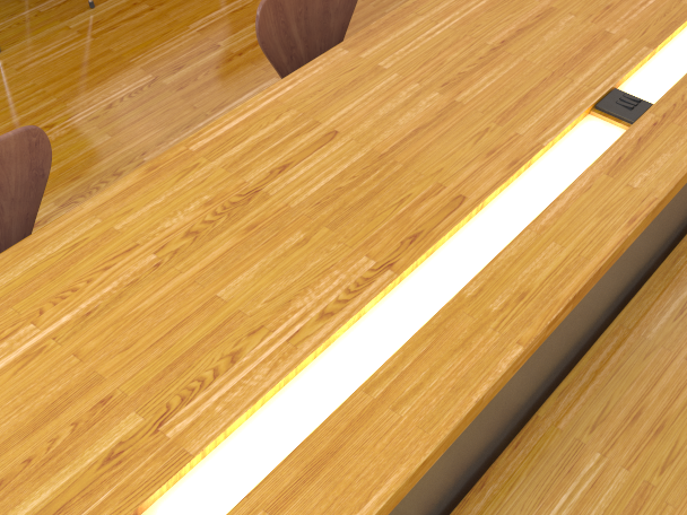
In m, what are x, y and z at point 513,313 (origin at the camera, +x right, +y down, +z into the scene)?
(0.27, 0.09, 1.64)

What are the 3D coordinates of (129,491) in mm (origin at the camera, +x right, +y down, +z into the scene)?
(-285, 312, 1315)

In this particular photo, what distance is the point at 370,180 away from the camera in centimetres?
186

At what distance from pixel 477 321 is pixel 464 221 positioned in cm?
26

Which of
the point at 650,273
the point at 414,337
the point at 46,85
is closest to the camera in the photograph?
the point at 414,337

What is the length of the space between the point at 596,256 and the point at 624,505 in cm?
43

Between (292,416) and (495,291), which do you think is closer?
(292,416)

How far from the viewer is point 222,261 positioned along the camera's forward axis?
1660 millimetres

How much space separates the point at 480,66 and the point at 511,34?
165 mm

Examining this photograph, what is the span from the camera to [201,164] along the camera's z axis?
185 centimetres

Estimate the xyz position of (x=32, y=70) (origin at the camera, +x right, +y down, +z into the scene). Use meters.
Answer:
(-0.98, -0.59, 3.10)

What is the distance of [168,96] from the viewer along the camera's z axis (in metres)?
3.06

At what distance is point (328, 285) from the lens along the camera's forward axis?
164 cm

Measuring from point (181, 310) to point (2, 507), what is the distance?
1.39ft

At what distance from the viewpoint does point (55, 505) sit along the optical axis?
1287 millimetres

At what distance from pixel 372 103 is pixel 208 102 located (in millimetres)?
1126

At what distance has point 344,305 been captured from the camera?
1611 mm

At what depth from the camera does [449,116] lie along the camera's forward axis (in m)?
2.03

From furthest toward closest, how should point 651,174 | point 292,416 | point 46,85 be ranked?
1. point 46,85
2. point 651,174
3. point 292,416

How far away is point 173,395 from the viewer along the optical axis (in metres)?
1.44

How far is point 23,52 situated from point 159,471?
221cm

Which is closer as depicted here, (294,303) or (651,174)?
(294,303)

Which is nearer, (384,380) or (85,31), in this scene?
(384,380)
